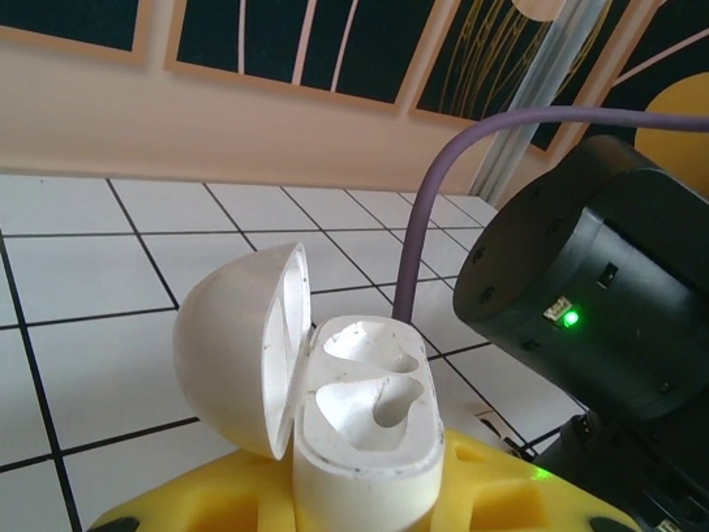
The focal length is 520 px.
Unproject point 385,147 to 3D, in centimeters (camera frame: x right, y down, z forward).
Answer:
(4.4, -17.1, 75.1)

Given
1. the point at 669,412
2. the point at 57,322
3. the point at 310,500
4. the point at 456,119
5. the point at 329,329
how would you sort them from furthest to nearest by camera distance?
1. the point at 456,119
2. the point at 57,322
3. the point at 669,412
4. the point at 329,329
5. the point at 310,500

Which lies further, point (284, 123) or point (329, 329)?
point (284, 123)

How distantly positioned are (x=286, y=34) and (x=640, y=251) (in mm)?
516

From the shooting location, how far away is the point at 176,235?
18.00 inches

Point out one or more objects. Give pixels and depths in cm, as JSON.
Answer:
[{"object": "case", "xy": [368, 441], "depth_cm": 7.3}]

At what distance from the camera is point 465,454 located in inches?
3.11

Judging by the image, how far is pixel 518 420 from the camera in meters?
0.410

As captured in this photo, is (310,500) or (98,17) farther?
(98,17)

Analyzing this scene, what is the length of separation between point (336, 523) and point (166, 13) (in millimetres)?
530

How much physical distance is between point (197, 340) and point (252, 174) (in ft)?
1.961

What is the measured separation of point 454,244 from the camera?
0.668 meters

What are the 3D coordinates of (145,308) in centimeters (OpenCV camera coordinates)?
(-15.0, 3.0, 36.6)

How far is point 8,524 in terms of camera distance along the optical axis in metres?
0.220

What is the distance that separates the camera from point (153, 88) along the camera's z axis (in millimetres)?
515

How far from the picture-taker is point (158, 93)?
52.0 centimetres

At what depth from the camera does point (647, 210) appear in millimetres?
133

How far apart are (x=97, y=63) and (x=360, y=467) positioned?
52.2 centimetres
